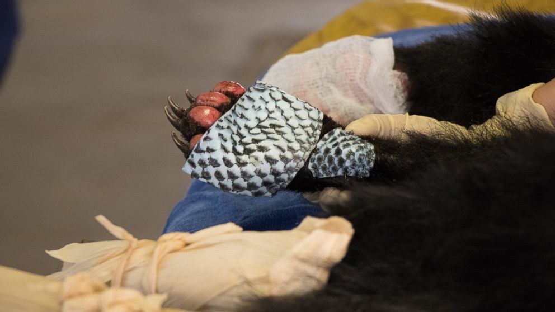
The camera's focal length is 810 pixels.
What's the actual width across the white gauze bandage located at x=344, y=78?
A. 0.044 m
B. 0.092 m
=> B.
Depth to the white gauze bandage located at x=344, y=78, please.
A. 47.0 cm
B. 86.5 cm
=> B.
